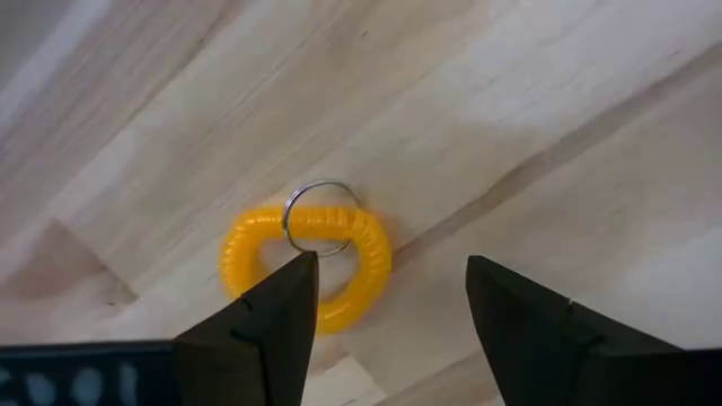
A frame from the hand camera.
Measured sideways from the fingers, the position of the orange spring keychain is 0.6 in to the left.
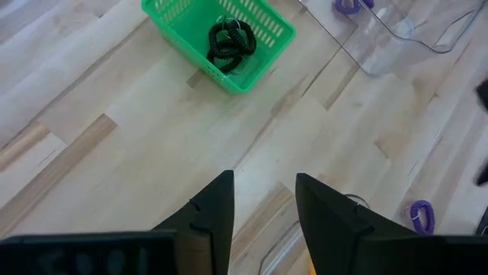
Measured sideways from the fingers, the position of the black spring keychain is 1.2 in to the left.
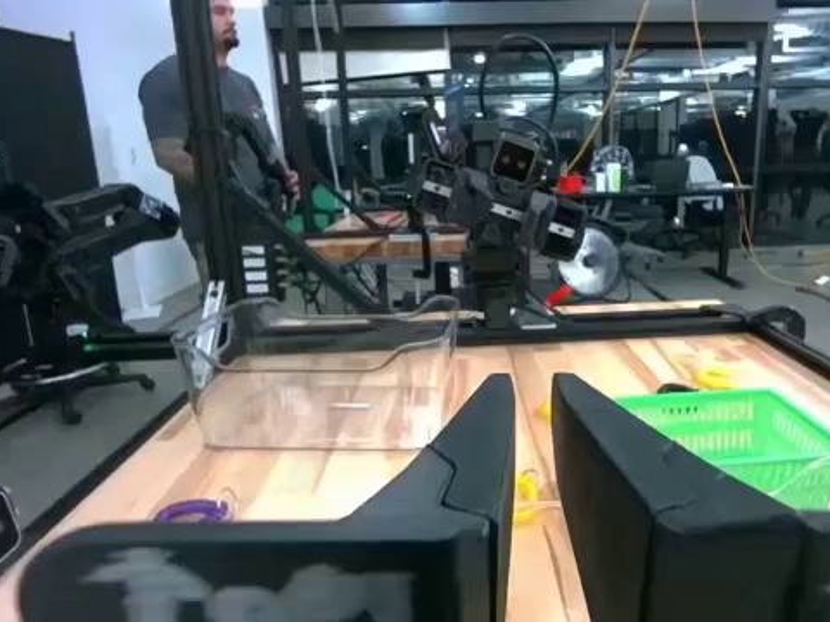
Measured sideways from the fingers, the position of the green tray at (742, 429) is 8.0 in to the right.
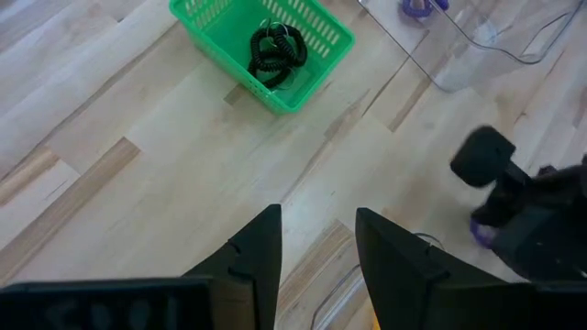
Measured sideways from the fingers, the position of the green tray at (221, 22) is 3.9 in to the left.
